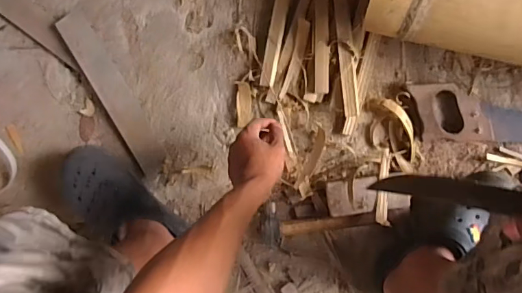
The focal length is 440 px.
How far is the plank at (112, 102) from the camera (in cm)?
79.6
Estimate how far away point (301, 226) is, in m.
0.744
